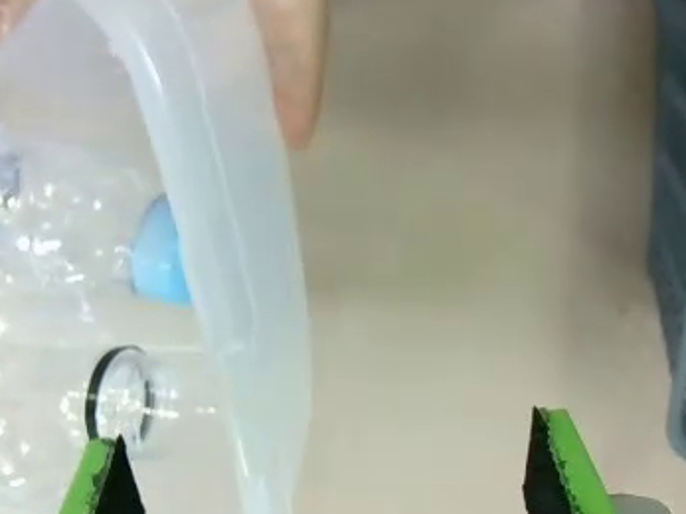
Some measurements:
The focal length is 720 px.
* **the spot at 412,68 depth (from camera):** 0.337 m
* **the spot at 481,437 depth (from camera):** 0.426 m
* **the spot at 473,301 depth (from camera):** 0.387 m
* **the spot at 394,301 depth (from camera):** 0.396 m
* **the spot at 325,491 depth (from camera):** 0.470 m
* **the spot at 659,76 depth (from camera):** 0.312 m
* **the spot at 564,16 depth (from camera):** 0.312 m
